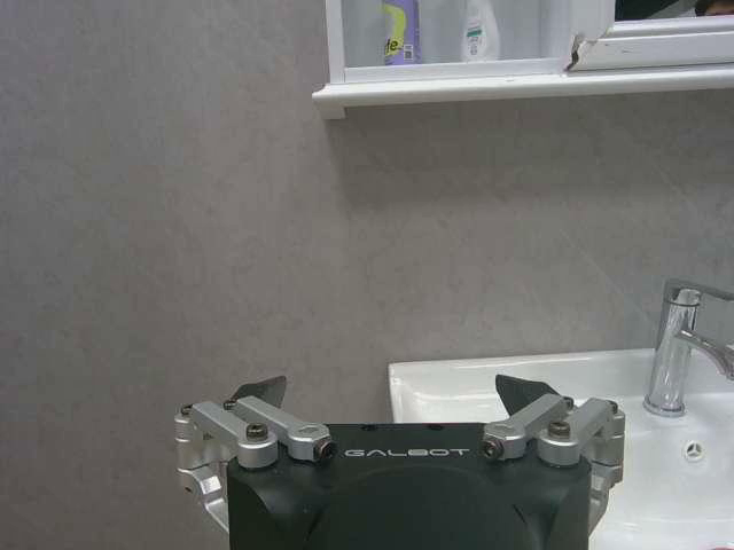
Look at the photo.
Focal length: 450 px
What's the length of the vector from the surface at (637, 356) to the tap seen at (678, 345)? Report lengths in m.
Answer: about 0.086 m
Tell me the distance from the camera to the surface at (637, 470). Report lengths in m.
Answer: about 0.597 m
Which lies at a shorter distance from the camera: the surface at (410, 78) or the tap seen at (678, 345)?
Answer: the surface at (410, 78)
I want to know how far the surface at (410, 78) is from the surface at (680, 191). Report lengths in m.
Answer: about 0.440 m
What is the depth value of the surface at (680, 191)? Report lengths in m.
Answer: about 0.653 m
